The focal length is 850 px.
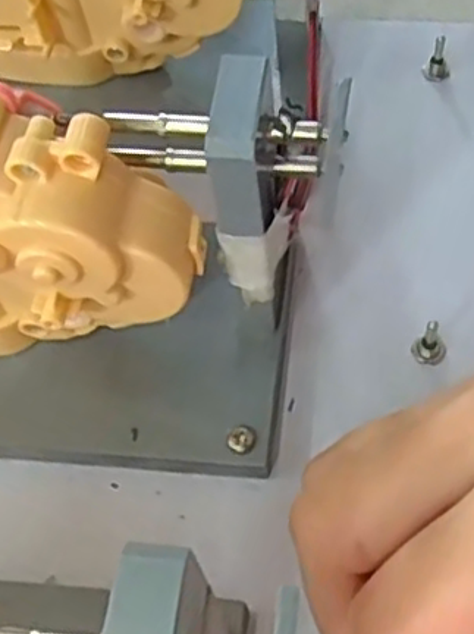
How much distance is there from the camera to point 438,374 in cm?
22.4

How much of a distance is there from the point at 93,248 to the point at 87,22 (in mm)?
117

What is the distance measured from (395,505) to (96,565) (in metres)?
0.08

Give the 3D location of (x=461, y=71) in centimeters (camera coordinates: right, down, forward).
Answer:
(7.5, -8.2, 27.5)

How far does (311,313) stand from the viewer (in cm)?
23.7

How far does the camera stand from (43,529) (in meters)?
0.22

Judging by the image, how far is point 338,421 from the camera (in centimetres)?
22.1

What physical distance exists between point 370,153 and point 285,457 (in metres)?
0.10

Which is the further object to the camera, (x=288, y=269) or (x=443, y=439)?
(x=288, y=269)

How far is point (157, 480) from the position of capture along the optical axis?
8.59 inches

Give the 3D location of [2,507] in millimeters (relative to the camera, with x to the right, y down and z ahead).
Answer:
(-57, 45, 220)

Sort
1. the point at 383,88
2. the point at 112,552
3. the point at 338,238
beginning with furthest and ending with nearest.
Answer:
the point at 383,88 > the point at 338,238 > the point at 112,552

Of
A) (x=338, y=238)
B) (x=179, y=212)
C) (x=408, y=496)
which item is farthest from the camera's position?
(x=338, y=238)

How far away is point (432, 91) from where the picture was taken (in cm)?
27.3

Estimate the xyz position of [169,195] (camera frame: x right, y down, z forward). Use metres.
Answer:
(-0.014, -0.026, 0.184)

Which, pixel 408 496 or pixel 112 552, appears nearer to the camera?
pixel 408 496

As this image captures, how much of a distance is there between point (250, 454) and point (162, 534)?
28 millimetres

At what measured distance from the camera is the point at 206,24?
240 millimetres

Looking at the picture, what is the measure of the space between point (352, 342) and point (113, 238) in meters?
0.09

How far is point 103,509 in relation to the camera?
21.7 centimetres

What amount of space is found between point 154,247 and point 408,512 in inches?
2.85

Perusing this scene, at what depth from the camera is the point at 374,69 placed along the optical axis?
0.921 ft

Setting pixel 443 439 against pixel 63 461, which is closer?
pixel 443 439
